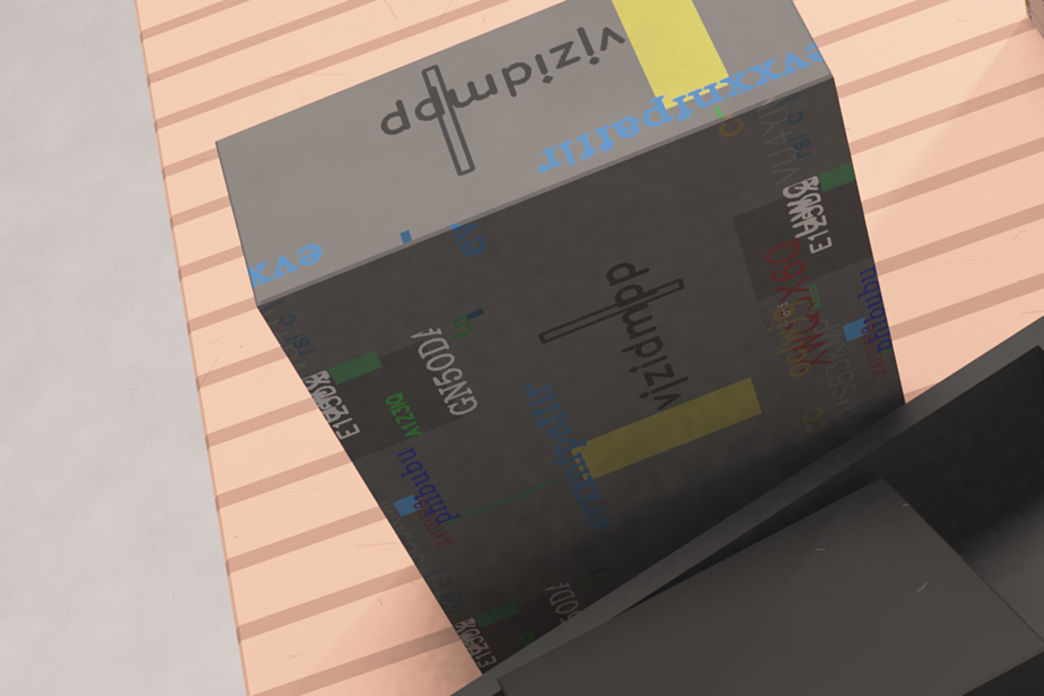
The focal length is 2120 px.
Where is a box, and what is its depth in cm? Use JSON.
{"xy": [572, 291], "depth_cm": 59.4}
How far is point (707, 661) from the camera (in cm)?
61.5
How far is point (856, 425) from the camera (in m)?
0.680
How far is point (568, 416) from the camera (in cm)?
63.6
